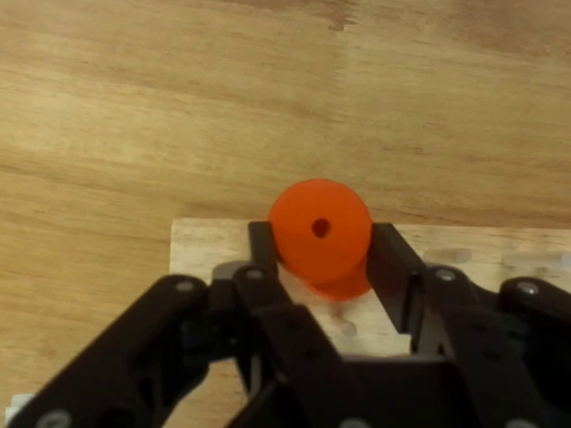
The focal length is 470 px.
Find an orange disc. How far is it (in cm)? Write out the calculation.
Position in the image: (320, 221)
Endpoints: (308, 180), (343, 299)
Span in pixels = √((343 − 308)² + (299 − 180)²) = 124 px
Actual span ≈ 4.7 cm
Distance from the camera = focal length × actual span ÷ span in pixels = 470 × 4.7 ÷ 124 = 17.8 cm
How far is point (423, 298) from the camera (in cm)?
11.9
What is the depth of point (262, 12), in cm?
21.8
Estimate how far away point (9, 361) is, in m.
0.19
